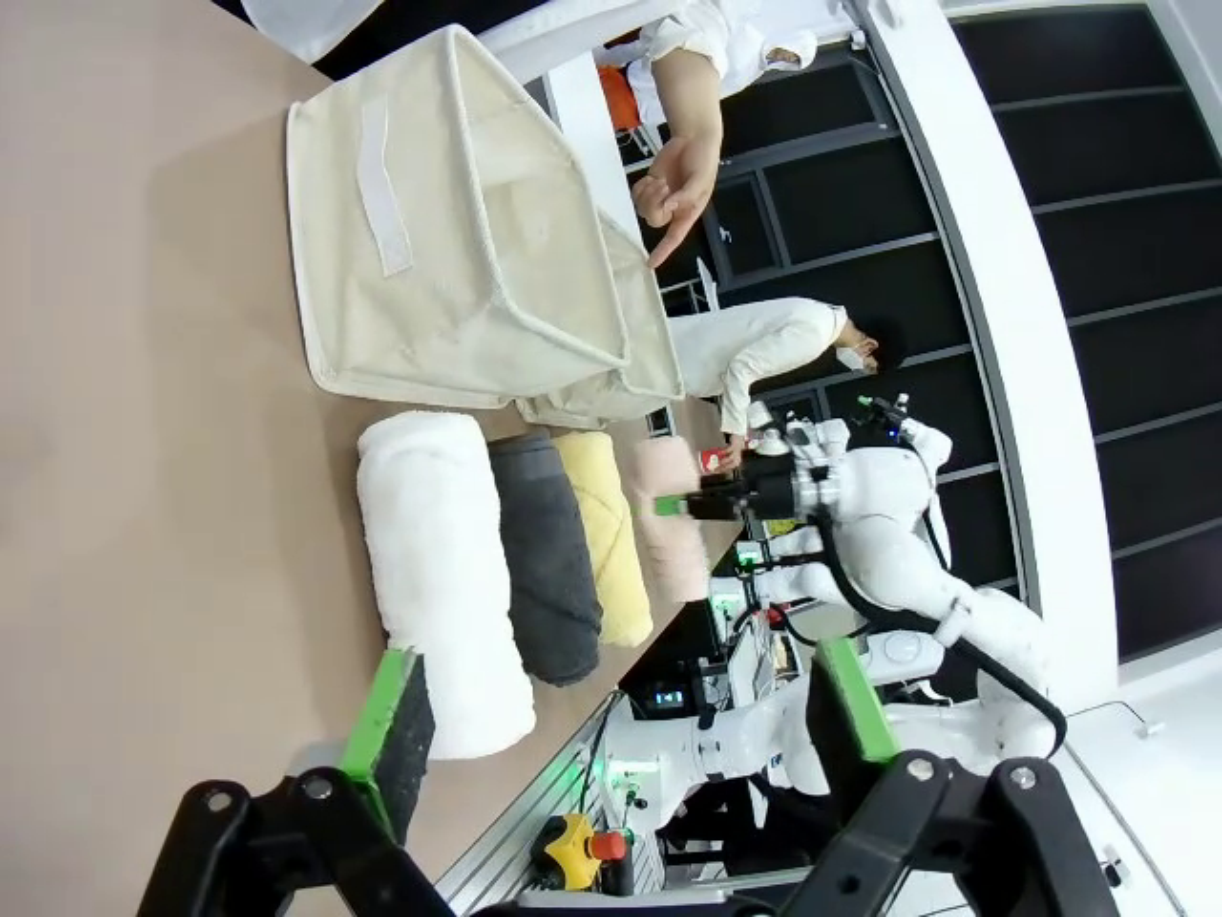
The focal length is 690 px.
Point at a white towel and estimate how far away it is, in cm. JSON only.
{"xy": [430, 505], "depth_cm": 38.7}
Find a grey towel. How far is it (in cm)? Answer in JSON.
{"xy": [554, 606], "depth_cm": 53.8}
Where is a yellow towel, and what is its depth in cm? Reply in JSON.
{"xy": [587, 453], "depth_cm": 70.3}
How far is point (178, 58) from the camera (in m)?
0.301
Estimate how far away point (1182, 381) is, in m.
3.116
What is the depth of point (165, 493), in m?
0.273
